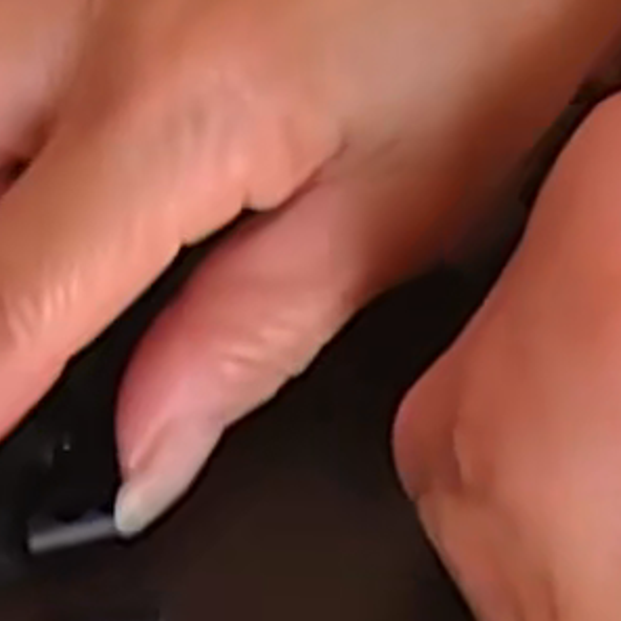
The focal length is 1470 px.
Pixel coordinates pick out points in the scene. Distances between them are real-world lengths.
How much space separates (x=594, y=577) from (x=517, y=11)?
8.1 centimetres

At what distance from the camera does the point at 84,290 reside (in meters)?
0.194

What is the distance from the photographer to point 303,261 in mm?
213

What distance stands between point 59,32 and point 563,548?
0.313 feet

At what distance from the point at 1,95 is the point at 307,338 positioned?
2.26 inches

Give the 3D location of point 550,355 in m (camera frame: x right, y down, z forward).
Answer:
(0.027, 0.005, 0.166)

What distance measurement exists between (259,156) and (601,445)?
0.198 feet

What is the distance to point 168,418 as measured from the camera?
8.60 inches

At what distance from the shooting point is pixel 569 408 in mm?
164

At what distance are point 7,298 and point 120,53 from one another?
3.6cm

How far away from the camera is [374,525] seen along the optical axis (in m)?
0.290

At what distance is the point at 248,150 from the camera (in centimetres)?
19.1

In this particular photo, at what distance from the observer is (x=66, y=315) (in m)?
0.194

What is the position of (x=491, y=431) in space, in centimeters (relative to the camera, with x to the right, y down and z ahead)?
(2.0, 1.4, 16.7)

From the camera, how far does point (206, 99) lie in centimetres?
18.6

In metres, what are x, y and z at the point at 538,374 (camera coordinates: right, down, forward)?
(0.025, 0.007, 0.165)

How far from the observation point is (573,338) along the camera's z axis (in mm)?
165
